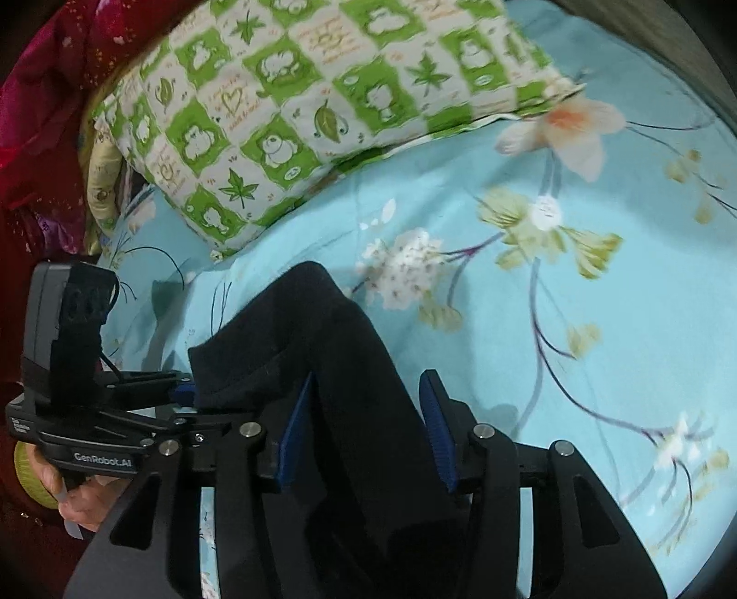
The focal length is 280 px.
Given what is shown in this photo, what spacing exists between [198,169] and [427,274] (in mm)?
164

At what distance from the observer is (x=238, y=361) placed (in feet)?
0.448

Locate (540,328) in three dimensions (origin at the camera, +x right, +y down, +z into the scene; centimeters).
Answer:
(7.7, 1.0, 10.9)

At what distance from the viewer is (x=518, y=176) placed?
0.129 m

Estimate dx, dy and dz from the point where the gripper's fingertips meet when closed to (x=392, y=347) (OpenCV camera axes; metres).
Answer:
(0.012, -0.016, 0.008)

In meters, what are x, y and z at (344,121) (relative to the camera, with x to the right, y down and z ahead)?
(-0.013, -0.111, 0.146)

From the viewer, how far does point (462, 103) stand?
139 millimetres

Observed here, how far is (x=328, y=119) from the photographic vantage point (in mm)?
144

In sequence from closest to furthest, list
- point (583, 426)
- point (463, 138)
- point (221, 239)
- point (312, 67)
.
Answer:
point (583, 426), point (312, 67), point (463, 138), point (221, 239)

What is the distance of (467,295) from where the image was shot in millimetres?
127

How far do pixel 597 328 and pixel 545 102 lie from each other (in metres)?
0.152

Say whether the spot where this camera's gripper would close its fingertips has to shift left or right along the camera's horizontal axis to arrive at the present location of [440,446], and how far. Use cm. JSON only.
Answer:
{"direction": "right", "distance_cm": 2.2}

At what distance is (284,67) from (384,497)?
22.7 centimetres

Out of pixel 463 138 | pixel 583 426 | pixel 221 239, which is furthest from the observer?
pixel 221 239

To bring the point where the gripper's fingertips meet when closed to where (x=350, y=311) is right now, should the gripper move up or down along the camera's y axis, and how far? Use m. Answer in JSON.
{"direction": "up", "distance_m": 0.033}

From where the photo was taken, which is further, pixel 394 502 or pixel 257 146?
pixel 257 146

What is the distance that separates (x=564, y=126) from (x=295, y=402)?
0.690 feet

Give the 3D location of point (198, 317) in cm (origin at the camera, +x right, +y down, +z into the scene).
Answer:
(-13.6, 1.0, 20.3)

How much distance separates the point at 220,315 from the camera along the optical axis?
0.191 meters

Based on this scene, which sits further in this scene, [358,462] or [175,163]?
[175,163]

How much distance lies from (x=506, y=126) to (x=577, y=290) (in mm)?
112

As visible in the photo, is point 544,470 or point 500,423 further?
point 500,423

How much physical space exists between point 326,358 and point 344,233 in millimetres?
79

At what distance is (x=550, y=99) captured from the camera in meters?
0.124

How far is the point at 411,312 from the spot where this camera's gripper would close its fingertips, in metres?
0.040

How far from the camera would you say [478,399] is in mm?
114

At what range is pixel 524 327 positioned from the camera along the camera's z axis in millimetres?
112
